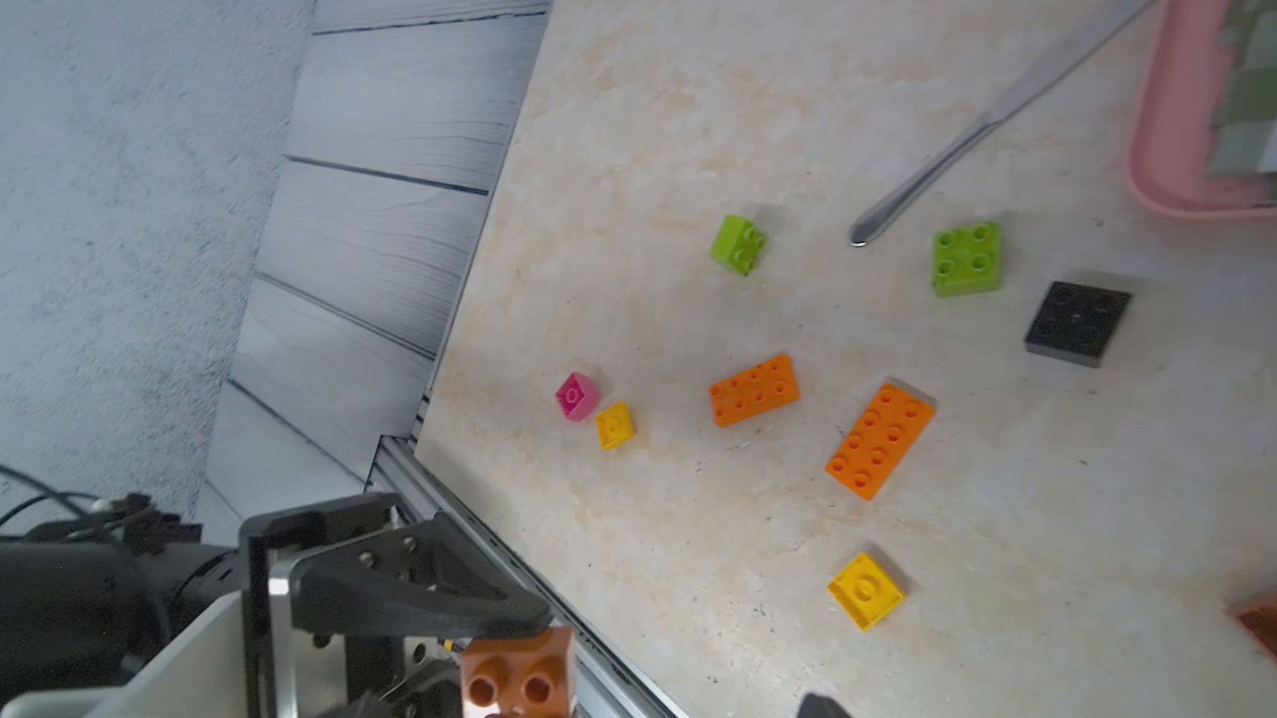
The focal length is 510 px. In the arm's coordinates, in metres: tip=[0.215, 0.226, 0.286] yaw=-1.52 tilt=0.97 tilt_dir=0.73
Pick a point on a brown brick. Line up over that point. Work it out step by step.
Brown brick: pixel (516, 696)
Where the gripper would land: (925, 600)
Offset right in the picture ≈ -0.055 m
Offset up in the picture ≈ -0.012 m
Picture right, in the arm's axes = (cos(yaw), sin(yaw)) = (cos(-1.52), sin(-1.52)) = (0.051, -0.999)
Picture up, in the arm's axes = (-sin(yaw), cos(yaw)) = (0.999, 0.051)
Move = offset right · picture right + offset up · picture up = -0.055 · (0.051, -0.999) + (-0.012) · (0.999, 0.051) = (-0.015, 0.054) m
Goal = tip + move = (0.215, 0.226) + (-0.015, 0.054) = (0.200, 0.280) m
Distance to move = √((-0.015)² + 0.054²) = 0.056 m
Lined up before the move (within 0.02 m)? 0.056 ≥ 0.02, so no
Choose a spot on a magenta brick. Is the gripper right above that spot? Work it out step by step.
Magenta brick: pixel (577, 394)
Where the gripper would land: (925, 600)
Offset right in the picture ≈ -0.260 m
Offset up in the picture ≈ 0.154 m
Picture right, in the arm's axes = (cos(yaw), sin(yaw)) = (cos(-1.52), sin(-1.52)) = (0.051, -0.999)
Picture up, in the arm's axes = (-sin(yaw), cos(yaw)) = (0.999, 0.051)
Move = offset right · picture right + offset up · picture up = -0.260 · (0.051, -0.999) + 0.154 · (0.999, 0.051) = (0.141, 0.268) m
Goal = tip + move = (0.215, 0.226) + (0.141, 0.268) = (0.356, 0.494) m
Distance to move = √(0.141² + 0.268²) = 0.303 m
Lined up (within 0.02 m)? 0.303 ≥ 0.02, so no
